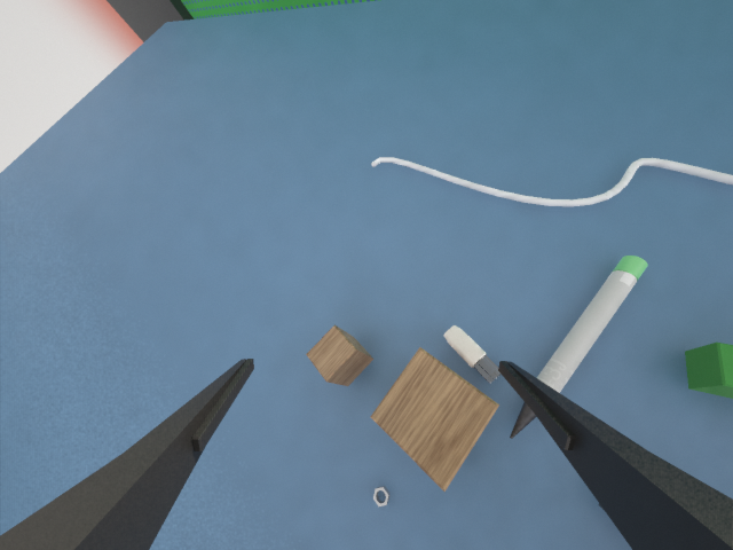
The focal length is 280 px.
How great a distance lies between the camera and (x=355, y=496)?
0.19m

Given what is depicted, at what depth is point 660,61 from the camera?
261 mm

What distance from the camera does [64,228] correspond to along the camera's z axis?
0.54 meters

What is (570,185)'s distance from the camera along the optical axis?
0.24 m

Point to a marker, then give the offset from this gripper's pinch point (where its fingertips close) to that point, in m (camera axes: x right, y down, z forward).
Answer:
[586,330], offset (0.137, -0.001, 0.064)

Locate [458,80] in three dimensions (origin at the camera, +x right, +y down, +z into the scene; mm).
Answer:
(115, -242, 344)

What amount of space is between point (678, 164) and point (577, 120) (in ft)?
0.29

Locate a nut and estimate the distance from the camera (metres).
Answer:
[377,499], 0.185 metres

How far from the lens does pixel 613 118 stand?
0.25 m

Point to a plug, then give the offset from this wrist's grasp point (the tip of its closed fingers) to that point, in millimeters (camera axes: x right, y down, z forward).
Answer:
(472,353), offset (70, 19, 81)

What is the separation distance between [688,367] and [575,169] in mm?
168

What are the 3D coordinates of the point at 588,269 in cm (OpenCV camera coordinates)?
(16.5, -0.4, 20.6)

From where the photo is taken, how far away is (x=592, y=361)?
18.2 cm

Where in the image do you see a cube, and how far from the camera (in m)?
(434,416), 0.153 m

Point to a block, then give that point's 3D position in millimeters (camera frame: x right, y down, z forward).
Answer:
(339, 356), at (-19, 58, 196)

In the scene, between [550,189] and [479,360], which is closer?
[479,360]

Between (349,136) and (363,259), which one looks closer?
(363,259)

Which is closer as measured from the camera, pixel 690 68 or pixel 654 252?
pixel 654 252

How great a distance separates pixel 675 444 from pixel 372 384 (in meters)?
0.18

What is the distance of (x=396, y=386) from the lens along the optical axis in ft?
0.54

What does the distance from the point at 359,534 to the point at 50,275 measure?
63.6 cm

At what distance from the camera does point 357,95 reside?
0.40 meters
